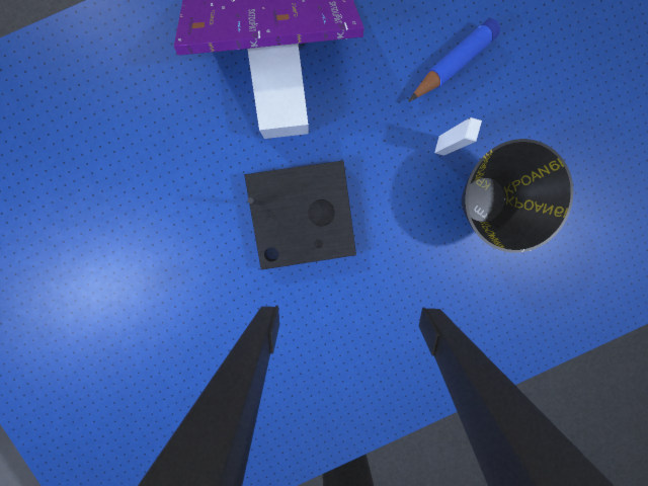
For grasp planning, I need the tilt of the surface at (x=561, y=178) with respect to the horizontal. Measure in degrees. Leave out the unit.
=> 67
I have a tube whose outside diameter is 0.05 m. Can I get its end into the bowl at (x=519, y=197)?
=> yes
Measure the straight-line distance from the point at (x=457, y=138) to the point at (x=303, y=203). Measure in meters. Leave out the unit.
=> 0.15
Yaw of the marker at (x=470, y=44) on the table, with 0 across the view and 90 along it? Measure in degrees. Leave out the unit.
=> 41
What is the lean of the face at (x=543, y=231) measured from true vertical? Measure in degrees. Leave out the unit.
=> 24
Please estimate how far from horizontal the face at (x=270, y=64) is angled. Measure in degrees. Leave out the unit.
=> 0
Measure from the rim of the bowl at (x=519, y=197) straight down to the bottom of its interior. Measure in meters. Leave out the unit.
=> 0.05
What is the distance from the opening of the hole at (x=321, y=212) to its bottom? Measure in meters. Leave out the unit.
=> 0.01
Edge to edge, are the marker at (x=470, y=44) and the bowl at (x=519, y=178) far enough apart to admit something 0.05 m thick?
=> yes
